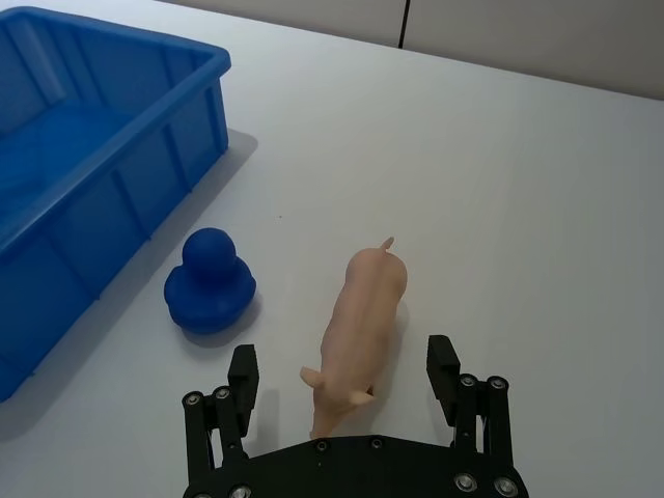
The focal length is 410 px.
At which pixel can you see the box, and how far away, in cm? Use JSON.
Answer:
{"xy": [62, 209], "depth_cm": 17.8}

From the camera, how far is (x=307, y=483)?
0.329 ft

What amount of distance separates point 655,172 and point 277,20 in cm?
41.9

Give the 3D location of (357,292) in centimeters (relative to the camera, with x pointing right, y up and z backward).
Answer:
(1.2, -1.9, -18.0)

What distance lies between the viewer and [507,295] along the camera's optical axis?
246mm

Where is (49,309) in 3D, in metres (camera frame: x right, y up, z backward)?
(-0.137, -0.029, -0.197)

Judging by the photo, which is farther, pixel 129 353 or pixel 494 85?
pixel 494 85

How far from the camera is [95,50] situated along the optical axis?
298 mm

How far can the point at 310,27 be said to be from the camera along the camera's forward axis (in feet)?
1.569

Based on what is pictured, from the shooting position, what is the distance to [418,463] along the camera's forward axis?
0.342 feet

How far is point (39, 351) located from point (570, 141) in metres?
0.413

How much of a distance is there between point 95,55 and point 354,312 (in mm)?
282

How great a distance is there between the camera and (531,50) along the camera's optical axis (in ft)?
1.366

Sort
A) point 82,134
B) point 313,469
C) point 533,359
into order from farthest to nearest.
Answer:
point 82,134
point 533,359
point 313,469

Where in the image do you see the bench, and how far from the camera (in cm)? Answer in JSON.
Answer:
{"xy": [541, 209], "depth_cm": 29.9}

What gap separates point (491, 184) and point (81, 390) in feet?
0.975

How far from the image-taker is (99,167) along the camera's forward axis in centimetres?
19.5

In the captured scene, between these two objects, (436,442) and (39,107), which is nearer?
(436,442)

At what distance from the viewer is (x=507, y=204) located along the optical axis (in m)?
0.301
